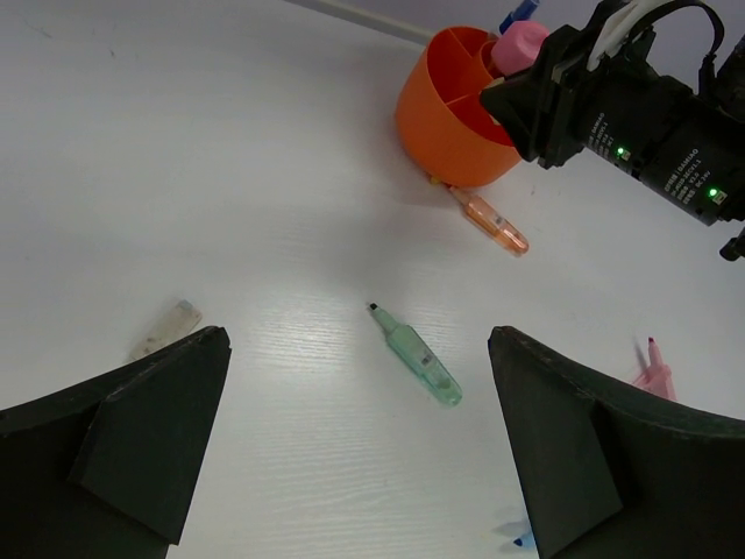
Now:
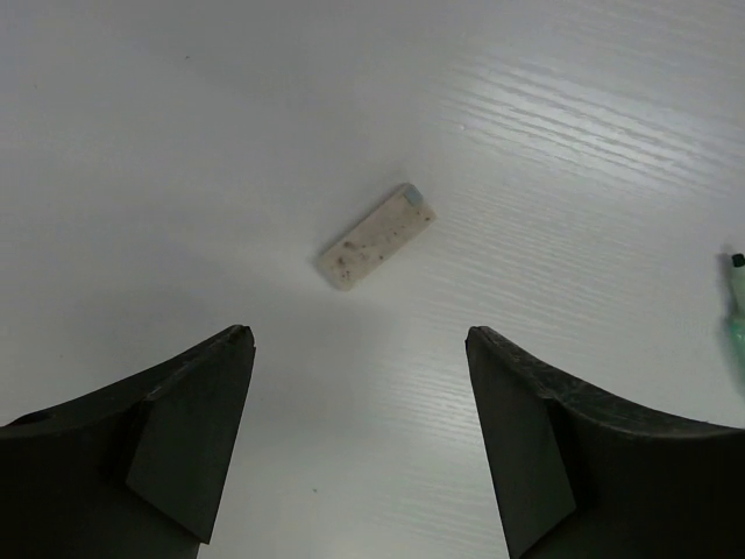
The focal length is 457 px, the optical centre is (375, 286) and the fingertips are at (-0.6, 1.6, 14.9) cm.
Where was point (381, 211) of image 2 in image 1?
[167, 316]
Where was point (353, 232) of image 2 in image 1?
[152, 331]
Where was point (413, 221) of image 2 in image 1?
[189, 318]
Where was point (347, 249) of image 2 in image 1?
[150, 342]
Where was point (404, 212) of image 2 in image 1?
[182, 314]
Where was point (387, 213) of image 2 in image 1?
[171, 317]
